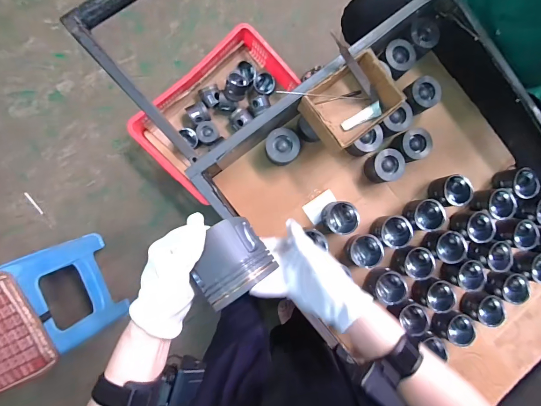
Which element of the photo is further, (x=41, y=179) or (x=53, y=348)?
(x=41, y=179)

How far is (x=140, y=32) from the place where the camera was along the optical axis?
1.396 meters

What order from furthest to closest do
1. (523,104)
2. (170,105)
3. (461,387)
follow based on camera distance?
(170,105), (523,104), (461,387)

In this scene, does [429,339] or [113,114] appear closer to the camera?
[429,339]

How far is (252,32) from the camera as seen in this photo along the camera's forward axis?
1.179 m

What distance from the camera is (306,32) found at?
1.327 metres

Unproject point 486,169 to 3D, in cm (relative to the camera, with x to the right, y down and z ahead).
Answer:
(63.8, -9.8, 86.4)

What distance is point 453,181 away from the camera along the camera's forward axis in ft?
2.658

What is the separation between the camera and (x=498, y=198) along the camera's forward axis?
80.5 cm

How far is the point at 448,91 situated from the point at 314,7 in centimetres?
87.1

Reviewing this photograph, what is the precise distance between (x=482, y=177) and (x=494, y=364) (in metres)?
0.541

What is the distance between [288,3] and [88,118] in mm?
996

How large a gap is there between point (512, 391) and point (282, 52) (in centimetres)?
143.8

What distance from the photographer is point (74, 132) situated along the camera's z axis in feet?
4.231

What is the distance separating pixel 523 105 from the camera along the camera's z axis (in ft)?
2.415

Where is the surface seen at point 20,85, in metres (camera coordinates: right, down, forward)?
(-1.002, -0.477, 1.354)

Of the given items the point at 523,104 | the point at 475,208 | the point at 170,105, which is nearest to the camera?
the point at 523,104

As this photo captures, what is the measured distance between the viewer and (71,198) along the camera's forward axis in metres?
1.314

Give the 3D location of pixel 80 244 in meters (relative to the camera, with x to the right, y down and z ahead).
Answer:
(-0.669, 0.148, 1.171)

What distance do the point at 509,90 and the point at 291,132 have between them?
558mm

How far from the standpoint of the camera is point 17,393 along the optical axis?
4.065 ft

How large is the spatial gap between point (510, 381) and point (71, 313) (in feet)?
5.014

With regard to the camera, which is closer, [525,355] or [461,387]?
[461,387]
